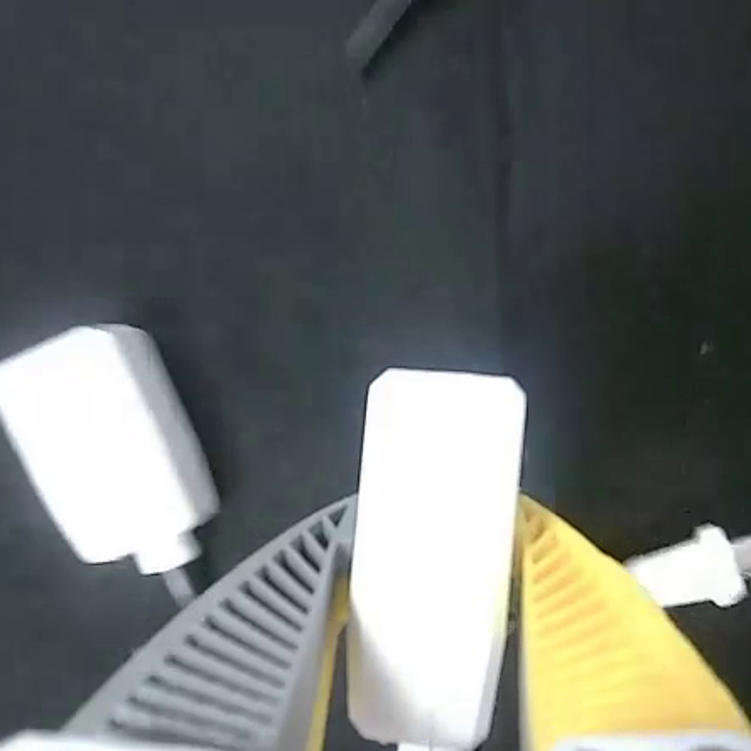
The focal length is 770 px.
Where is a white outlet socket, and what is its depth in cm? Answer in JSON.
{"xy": [439, 446], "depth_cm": 11.0}
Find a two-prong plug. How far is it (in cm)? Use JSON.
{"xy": [97, 443], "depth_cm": 16.2}
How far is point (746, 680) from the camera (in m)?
0.174
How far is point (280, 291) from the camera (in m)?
0.173
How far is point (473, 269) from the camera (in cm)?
16.8
